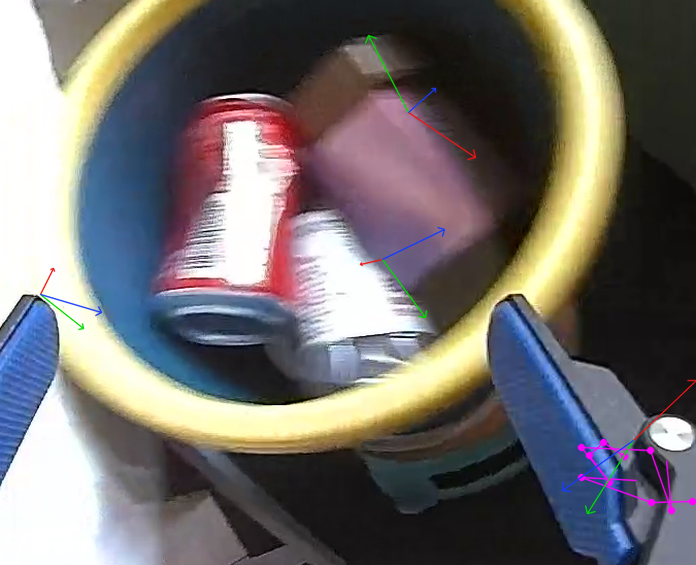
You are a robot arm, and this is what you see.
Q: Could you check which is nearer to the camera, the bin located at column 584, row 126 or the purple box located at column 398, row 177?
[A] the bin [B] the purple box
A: [A] the bin
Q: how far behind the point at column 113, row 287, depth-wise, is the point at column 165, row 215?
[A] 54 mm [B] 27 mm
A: [A] 54 mm
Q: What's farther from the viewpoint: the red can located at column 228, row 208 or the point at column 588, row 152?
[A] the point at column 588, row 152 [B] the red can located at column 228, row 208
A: [B] the red can located at column 228, row 208
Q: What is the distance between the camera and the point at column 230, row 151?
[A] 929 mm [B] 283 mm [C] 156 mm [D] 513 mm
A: [B] 283 mm
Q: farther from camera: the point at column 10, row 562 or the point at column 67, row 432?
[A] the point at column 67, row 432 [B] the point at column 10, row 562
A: [A] the point at column 67, row 432
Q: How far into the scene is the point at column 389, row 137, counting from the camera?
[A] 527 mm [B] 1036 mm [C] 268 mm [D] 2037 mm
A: [C] 268 mm
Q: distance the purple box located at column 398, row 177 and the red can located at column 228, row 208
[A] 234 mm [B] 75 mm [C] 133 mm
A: [B] 75 mm
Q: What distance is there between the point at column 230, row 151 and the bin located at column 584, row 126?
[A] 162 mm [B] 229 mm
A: [A] 162 mm
